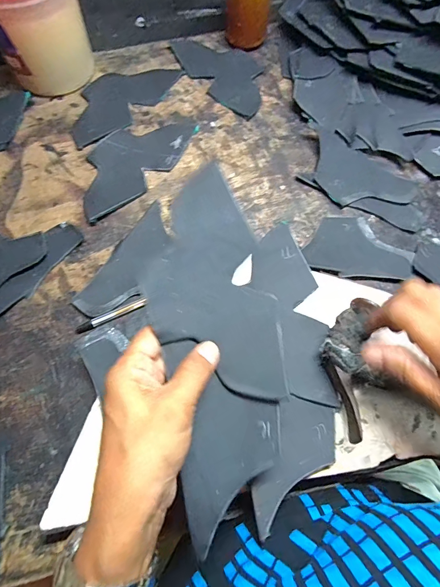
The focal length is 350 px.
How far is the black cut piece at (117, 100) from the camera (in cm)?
46.7
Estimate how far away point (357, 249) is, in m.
0.377
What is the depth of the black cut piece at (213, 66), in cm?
48.9
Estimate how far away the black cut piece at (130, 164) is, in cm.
42.6
